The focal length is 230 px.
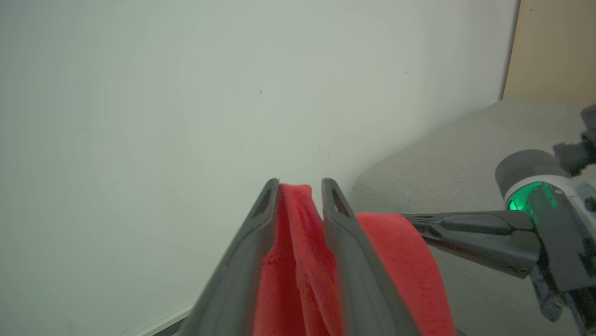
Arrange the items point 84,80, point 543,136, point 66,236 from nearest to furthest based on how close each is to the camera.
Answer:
point 84,80, point 66,236, point 543,136

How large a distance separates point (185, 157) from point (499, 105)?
1224mm

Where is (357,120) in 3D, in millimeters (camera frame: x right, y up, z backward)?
(191, 187, -740)

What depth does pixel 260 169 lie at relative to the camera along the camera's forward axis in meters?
0.61

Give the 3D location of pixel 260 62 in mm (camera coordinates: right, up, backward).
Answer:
(-91, 269, -524)

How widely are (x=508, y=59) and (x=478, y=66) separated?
1.179 feet

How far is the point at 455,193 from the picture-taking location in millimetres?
487

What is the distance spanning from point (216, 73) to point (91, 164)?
30.8cm

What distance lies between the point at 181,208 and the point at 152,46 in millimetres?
345

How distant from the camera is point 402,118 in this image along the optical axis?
85.6cm

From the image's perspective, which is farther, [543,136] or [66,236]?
[543,136]

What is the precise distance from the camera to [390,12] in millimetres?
660

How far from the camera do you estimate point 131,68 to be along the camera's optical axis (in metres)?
0.41

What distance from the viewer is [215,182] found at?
1.832ft

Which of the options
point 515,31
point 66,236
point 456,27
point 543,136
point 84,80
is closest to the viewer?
point 84,80

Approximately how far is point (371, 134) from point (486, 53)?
813 millimetres

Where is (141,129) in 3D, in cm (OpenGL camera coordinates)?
(-32.0, 9.5, -44.4)

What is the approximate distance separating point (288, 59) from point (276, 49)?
0.04 meters

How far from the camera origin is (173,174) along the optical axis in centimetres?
50.2

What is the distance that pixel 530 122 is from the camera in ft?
2.34

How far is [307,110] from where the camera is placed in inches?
24.82

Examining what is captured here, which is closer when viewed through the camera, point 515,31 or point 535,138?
point 535,138

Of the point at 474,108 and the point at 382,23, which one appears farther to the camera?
the point at 474,108
